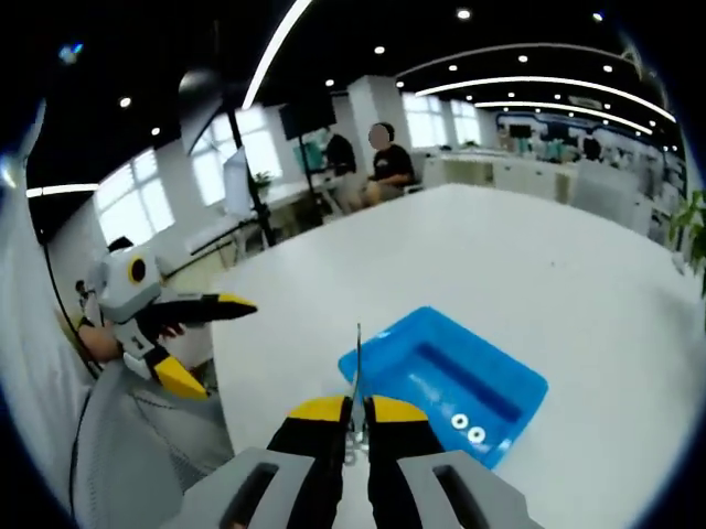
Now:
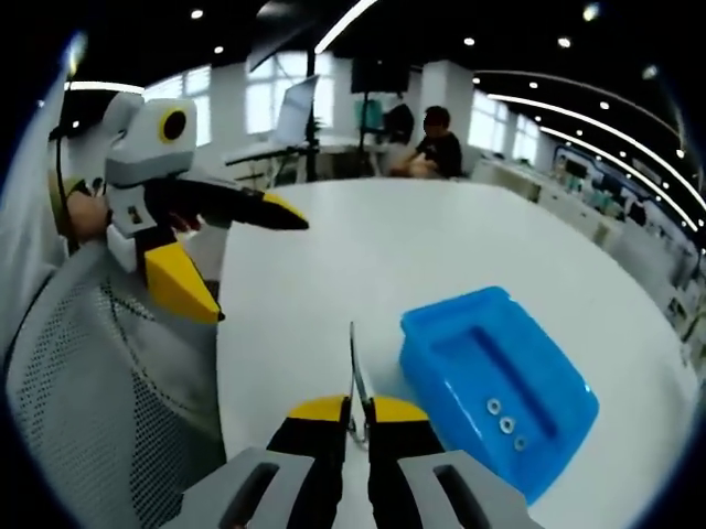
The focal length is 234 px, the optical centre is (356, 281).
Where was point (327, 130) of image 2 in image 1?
[277, 181]
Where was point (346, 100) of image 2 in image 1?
[286, 148]
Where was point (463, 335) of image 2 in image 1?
[410, 354]
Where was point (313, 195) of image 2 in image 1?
[277, 258]
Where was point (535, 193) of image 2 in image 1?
[489, 171]
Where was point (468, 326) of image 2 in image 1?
[412, 345]
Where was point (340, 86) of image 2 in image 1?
[276, 135]
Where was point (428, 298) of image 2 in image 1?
[379, 331]
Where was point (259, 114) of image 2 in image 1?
[211, 183]
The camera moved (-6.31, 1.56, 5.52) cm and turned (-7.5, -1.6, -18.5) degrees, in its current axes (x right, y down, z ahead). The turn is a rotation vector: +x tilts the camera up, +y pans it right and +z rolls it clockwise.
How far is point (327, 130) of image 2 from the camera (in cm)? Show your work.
Same point in image 1: (277, 181)
Lens distortion: too large to triangulate
Depth ≈ 326.1 cm
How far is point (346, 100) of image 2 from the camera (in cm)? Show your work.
Same point in image 1: (286, 148)
Lens distortion: too large to triangulate
Depth ≈ 302.2 cm
